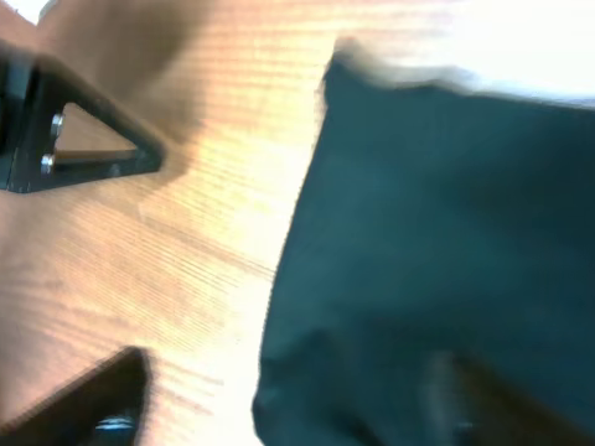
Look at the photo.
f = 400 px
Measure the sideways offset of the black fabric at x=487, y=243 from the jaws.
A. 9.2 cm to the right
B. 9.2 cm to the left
A
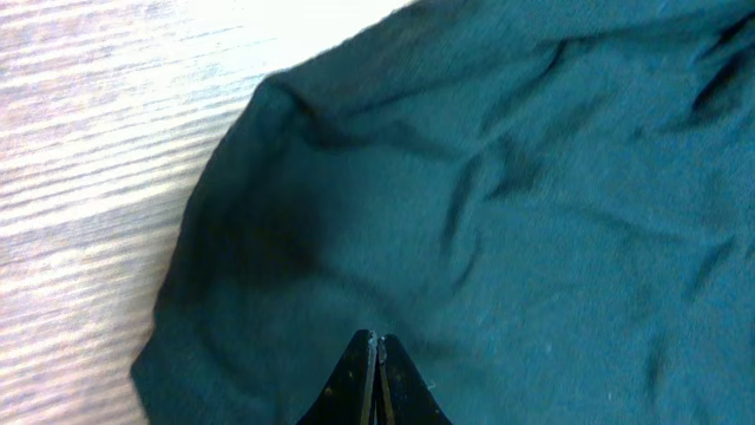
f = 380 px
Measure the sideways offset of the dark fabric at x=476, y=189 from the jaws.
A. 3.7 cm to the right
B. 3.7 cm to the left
A
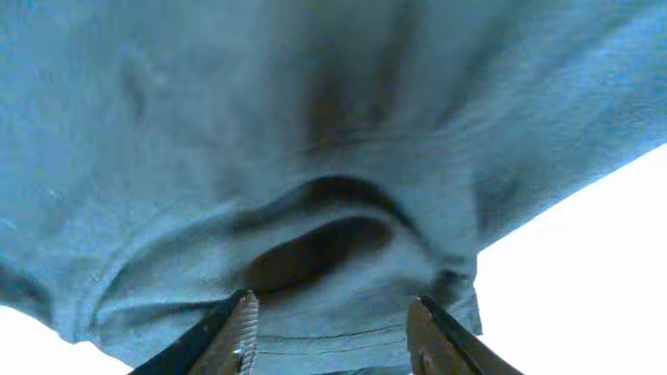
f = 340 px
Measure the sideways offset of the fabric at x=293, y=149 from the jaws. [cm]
1.4 cm to the left
